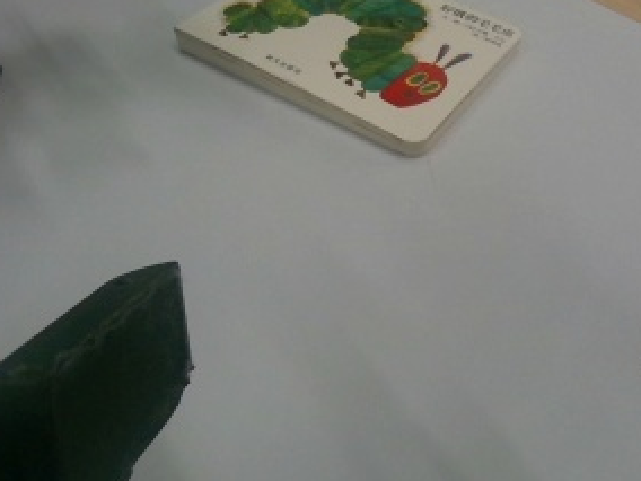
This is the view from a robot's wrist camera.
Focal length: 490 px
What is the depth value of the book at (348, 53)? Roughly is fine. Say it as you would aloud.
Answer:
Two hundred eighty-eight millimetres.
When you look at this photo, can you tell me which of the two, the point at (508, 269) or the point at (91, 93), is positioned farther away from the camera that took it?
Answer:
The point at (91, 93).
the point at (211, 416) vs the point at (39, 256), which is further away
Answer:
The point at (39, 256).
